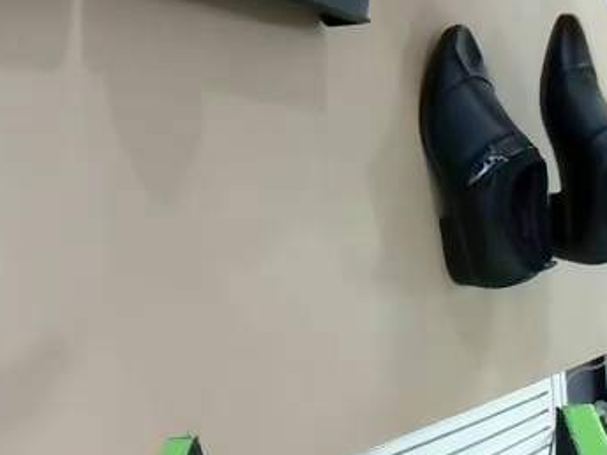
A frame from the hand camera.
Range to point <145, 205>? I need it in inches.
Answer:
Its depth is about 17 inches.
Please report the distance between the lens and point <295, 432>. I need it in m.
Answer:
0.49 meters.
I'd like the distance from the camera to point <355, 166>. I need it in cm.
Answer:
Its depth is about 56 centimeters.
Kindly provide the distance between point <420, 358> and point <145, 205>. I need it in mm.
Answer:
I'd say 306 millimeters.
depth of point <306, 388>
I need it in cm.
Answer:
Approximately 51 centimeters.
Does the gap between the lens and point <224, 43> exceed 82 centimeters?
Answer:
No.
